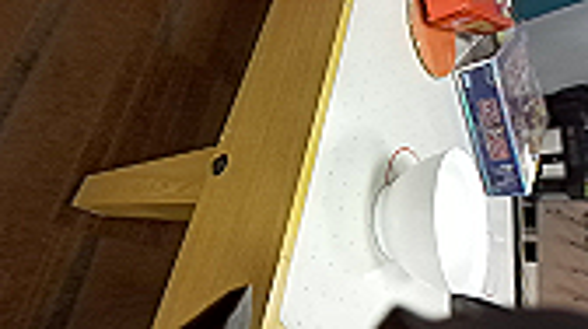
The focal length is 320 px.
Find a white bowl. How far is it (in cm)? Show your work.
Location: (428, 211)
Edges: (432, 159), (432, 285)
Apparent size = 285 − 159 = 126 px
True size ≈ 11.1 cm
Distance = focal length × true size ÷ apparent size = 320 × 11.1 ÷ 126 = 28.2 cm
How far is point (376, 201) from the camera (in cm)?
34.0
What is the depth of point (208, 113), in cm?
110.2
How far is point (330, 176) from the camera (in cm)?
29.2
